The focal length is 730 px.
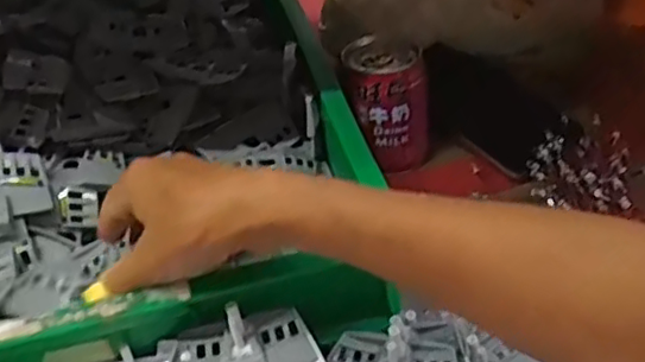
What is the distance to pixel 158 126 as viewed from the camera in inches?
21.30

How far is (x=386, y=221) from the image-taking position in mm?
298

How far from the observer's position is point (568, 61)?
0.620 meters

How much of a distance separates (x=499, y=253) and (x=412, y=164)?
0.286 meters

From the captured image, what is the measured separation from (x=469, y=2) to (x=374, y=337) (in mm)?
325

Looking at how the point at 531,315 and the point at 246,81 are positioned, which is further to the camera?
the point at 246,81

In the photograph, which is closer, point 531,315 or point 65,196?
point 531,315

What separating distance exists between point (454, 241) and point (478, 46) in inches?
14.37

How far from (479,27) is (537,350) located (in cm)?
37.7

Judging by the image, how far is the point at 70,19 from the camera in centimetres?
61.5

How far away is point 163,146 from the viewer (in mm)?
538

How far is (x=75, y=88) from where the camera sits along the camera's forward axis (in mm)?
550

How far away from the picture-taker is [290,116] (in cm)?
57.4

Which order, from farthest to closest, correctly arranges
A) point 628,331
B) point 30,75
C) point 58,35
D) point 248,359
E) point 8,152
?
point 58,35 > point 30,75 > point 8,152 > point 248,359 > point 628,331

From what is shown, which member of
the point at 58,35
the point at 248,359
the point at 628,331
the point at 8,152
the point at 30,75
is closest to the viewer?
the point at 628,331

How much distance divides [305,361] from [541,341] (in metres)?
0.135

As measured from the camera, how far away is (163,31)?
2.027ft

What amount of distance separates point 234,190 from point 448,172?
0.905ft

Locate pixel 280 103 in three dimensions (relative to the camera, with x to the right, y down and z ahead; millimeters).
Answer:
(-33, -61, 580)

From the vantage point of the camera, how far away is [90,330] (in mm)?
378

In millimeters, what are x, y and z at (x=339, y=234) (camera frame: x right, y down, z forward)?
(7, 23, 309)

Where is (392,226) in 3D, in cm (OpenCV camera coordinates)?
(2.9, 1.8, 29.7)

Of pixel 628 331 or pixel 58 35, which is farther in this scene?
pixel 58 35
